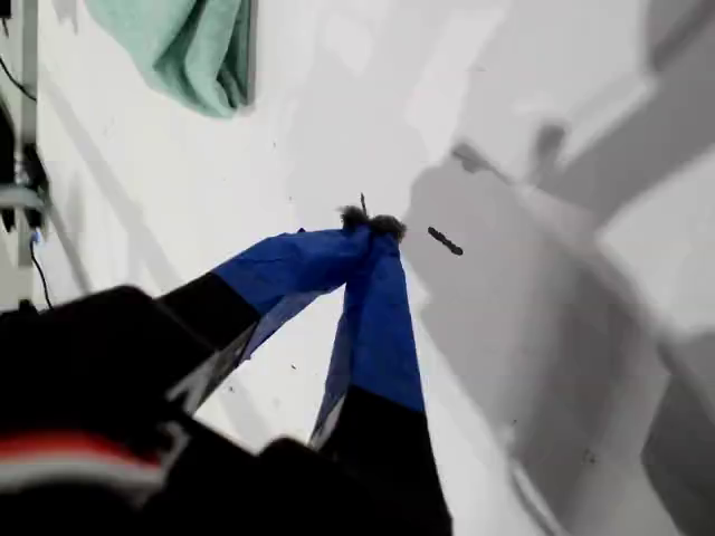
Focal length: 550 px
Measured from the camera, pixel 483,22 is 14.8 cm away.
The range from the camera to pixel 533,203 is 14.7 cm.
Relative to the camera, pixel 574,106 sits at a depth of 13.6 cm.
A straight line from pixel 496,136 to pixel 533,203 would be 2.1 cm long.
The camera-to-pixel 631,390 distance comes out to 14.0 cm.
